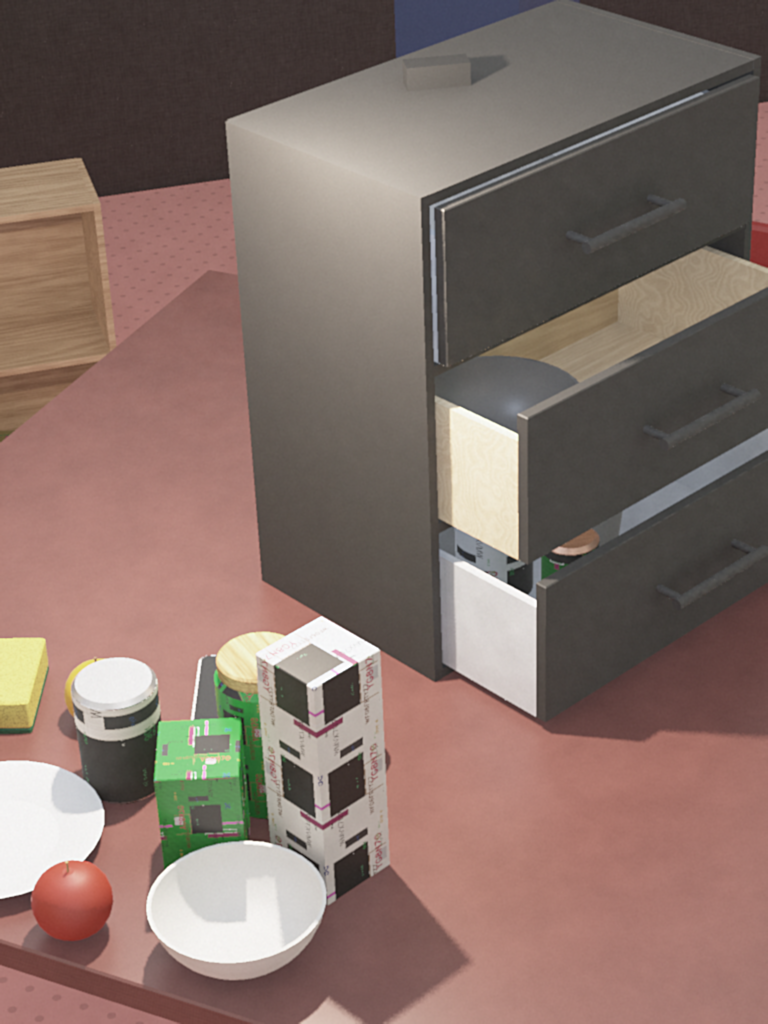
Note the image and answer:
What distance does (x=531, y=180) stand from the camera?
6.182ft

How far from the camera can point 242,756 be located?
184.3 centimetres

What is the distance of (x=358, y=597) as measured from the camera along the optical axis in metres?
2.111

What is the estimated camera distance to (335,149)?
1.910 metres

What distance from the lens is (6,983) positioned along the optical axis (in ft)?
9.849

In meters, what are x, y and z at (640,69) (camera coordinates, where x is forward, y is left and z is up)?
(2.048, -0.238, 0.410)

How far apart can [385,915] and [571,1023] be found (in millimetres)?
191

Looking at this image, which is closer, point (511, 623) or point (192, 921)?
point (192, 921)

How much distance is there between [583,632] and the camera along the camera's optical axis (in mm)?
1981

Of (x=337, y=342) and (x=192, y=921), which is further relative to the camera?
(x=337, y=342)

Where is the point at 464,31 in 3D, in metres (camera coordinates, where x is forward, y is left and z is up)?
(3.346, -0.122, 0.728)

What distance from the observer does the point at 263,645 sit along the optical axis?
6.140 feet

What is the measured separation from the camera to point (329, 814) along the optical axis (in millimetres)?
1768

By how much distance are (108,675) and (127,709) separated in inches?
1.81

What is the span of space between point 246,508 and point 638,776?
1.970 ft

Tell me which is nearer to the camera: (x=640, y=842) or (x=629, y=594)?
(x=640, y=842)

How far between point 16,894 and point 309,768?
27.5 centimetres

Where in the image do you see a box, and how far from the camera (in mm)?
[200,786], 1783 mm
